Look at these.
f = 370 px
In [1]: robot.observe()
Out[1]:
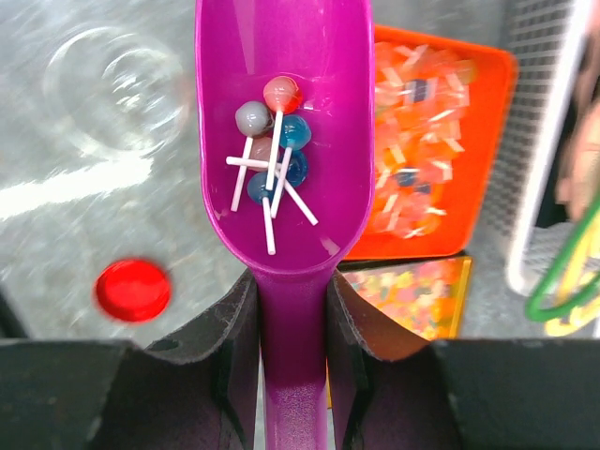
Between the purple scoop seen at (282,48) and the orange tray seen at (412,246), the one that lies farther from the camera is the orange tray.
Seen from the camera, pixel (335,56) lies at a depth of 0.13 m.
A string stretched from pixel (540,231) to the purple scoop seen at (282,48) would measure 0.32 m.
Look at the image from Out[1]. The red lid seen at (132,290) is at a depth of 0.34 m.
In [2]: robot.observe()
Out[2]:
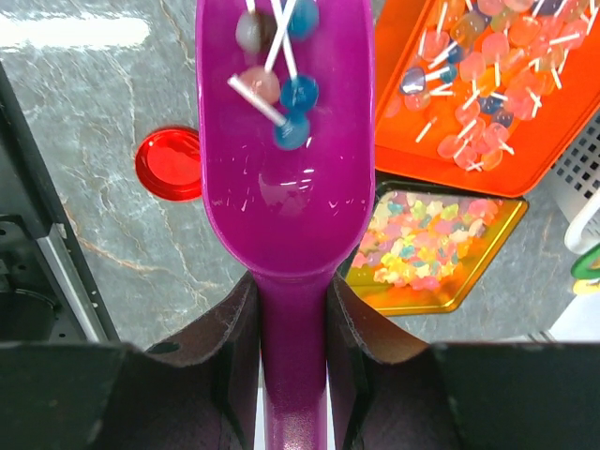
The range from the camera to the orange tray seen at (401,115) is 0.32 m.
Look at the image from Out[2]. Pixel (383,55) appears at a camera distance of 0.26 m.
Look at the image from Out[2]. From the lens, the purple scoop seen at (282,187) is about 0.12 m away.
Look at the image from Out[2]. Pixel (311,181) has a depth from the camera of 0.13 m.
